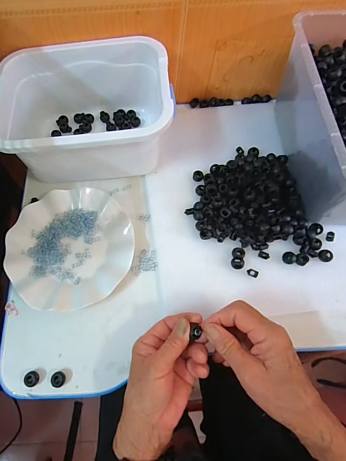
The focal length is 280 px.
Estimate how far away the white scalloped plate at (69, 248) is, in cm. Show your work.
Endpoints: (4, 243), (135, 243)
Actual size ≈ 19.2 cm
Size in pixels = 135 - 4 = 131 px
Distance from the camera = focal length * actual size / size in pixels = 280 * 19.2 / 131 = 41.0 cm
